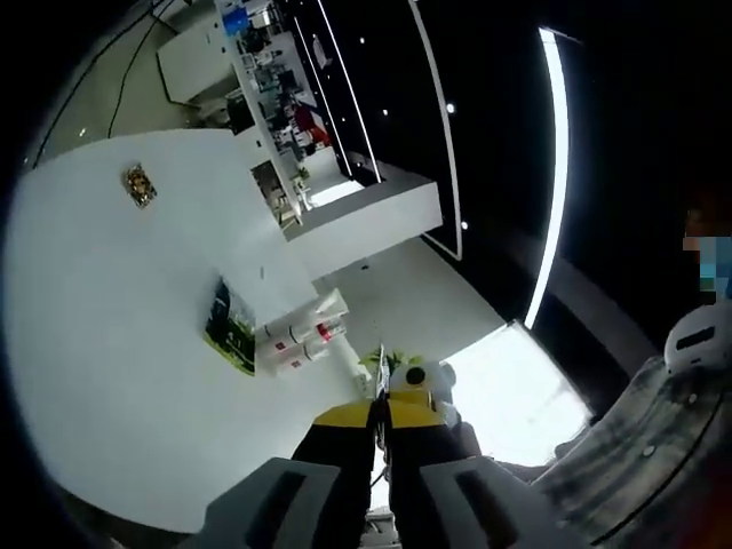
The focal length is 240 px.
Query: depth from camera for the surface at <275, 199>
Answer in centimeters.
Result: 298.6 centimeters
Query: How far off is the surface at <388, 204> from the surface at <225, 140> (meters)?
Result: 2.413 meters
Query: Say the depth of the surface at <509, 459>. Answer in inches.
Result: 68.4 inches
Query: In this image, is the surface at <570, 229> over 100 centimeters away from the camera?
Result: yes
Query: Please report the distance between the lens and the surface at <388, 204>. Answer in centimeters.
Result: 286.6 centimeters
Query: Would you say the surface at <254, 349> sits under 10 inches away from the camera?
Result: no
